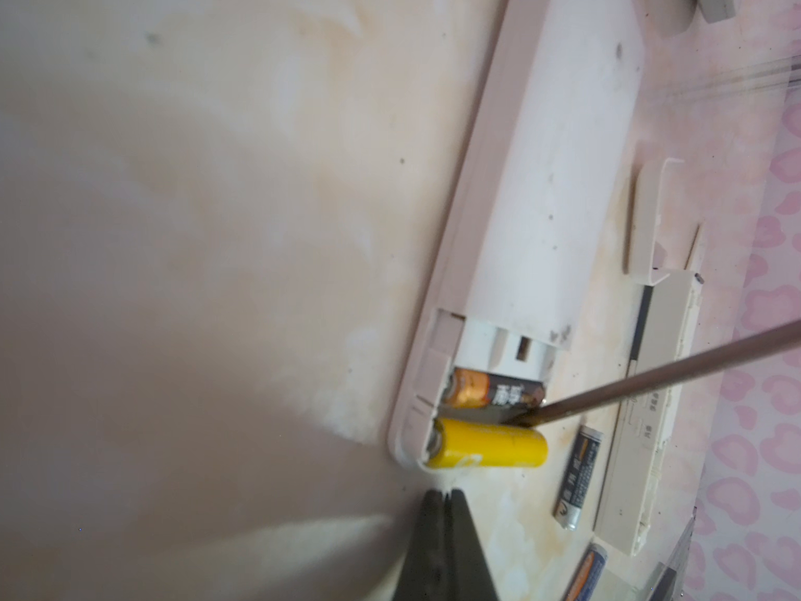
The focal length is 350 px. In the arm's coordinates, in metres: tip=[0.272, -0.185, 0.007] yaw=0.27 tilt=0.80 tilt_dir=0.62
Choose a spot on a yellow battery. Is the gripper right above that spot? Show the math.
Yellow battery: at (487, 444)
Where the gripper would land: (429, 505)
Offset right in the image: about 0.008 m
Offset up in the image: about 0.019 m
Image right, in the arm's axes = (cos(yaw), sin(yaw)) = (cos(0.27), sin(0.27)) = (0.964, 0.267)
Image up, in the arm's axes = (-sin(yaw), cos(yaw)) = (-0.267, 0.964)
Move = offset right * image right + offset up * image up = 0.008 * (0.964, 0.267) + 0.019 * (-0.267, 0.964) = (0.003, 0.020) m
Goal = tip + move = (0.272, -0.185) + (0.003, 0.020) = (0.275, -0.165) m
Distance to move = sqrt(0.003^2 + 0.020^2) = 0.02022 m
Lined up (within 0.02 m)? 0.02022 >= 0.02, so no
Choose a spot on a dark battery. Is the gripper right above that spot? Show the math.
Dark battery: at (577, 477)
Where the gripper would land: (429, 505)
Offset right in the image: about 0.087 m
Offset up in the image: about -0.034 m (measured in the arm's xy plane; from this camera angle, the point appears above the landing spot)
Image right, in the arm's axes = (cos(yaw), sin(yaw)) = (cos(0.27), sin(0.27)) = (0.964, 0.267)
Image up, in the arm's axes = (-sin(yaw), cos(yaw)) = (-0.267, 0.964)
Move = offset right * image right + offset up * image up = 0.087 * (0.964, 0.267) + (-0.034) * (-0.267, 0.964) = (0.093, -0.010) m
Goal = tip + move = (0.272, -0.185) + (0.093, -0.010) = (0.365, -0.195) m
Distance to move = sqrt(0.093^2 + (-0.010)^2) = 0.094 m
Lined up (within 0.02 m)? 0.094 >= 0.02, so no
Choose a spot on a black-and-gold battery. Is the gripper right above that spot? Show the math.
Black-and-gold battery: at (495, 393)
Where the gripper would land: (429, 505)
Offset right in the image: about 0.010 m
Offset up in the image: about 0.033 m
Image right, in the arm's axes = (cos(yaw), sin(yaw)) = (cos(0.27), sin(0.27)) = (0.964, 0.267)
Image up, in the arm's axes = (-sin(yaw), cos(yaw)) = (-0.267, 0.964)
Move = offset right * image right + offset up * image up = 0.010 * (0.964, 0.267) + 0.033 * (-0.267, 0.964) = (0.001, 0.034) m
Goal = tip + move = (0.272, -0.185) + (0.001, 0.034) = (0.273, -0.151) m
Distance to move = sqrt(0.001^2 + 0.034^2) = 0.034 m
Lined up (within 0.02 m)? 0.034 >= 0.02, so no
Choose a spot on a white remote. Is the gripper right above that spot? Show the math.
White remote: at (540, 187)
Where the gripper would land: (429, 505)
Offset right in the image: about 0.018 m
Offset up in the image: about 0.078 m
Image right, in the arm's axes = (cos(yaw), sin(yaw)) = (cos(0.27), sin(0.27)) = (0.964, 0.267)
Image up, in the arm's axes = (-sin(yaw), cos(yaw)) = (-0.267, 0.964)
Move = offset right * image right + offset up * image up = 0.018 * (0.964, 0.267) + 0.078 * (-0.267, 0.964) = (-0.003, 0.080) m
Goal = tip + move = (0.272, -0.185) + (-0.003, 0.080) = (0.269, -0.105) m
Distance to move = sqrt((-0.003)^2 + 0.080^2) = 0.080 m
Lined up (within 0.02 m)? 0.080 >= 0.02, so no
